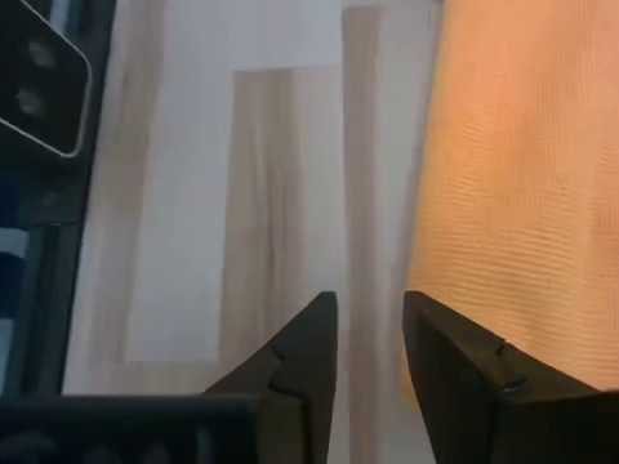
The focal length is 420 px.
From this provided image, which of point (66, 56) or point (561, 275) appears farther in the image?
point (66, 56)

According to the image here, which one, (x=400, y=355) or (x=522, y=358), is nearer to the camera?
(x=522, y=358)

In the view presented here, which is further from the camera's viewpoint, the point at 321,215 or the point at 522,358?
the point at 321,215

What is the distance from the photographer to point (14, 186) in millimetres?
152

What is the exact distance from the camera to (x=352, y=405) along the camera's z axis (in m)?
0.13

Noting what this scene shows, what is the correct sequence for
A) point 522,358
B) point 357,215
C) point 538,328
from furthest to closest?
point 357,215
point 538,328
point 522,358

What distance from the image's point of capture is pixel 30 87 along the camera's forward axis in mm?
136

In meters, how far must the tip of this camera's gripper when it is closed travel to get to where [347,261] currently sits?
0.04

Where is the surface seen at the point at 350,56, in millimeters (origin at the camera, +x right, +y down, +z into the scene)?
(16, -69, 163)

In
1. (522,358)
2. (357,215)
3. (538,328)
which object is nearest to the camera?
(522,358)

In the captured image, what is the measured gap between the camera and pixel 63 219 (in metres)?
0.16

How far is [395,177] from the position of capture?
5.82 inches

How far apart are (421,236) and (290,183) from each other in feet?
0.16

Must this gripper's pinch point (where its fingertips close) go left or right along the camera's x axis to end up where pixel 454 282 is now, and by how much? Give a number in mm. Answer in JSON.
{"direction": "right", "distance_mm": 29}

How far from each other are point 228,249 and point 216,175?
2.9cm

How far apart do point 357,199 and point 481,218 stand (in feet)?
0.14

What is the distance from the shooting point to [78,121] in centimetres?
15.4

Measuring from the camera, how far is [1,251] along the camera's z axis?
0.512 feet

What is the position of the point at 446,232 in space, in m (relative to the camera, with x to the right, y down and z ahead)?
(0.044, 0.000, 0.131)

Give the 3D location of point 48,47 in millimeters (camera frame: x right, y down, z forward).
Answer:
(-87, -62, 144)

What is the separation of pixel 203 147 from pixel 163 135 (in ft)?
0.06

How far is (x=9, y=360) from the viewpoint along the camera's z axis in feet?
0.48

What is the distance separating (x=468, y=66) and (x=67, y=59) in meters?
0.14

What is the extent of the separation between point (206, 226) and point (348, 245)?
0.05 meters

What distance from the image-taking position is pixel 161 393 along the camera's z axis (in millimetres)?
139

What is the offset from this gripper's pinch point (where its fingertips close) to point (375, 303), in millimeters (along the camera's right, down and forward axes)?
(6, 5, 29)

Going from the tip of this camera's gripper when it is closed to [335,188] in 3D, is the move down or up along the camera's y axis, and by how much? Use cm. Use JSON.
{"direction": "up", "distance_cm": 3.4}
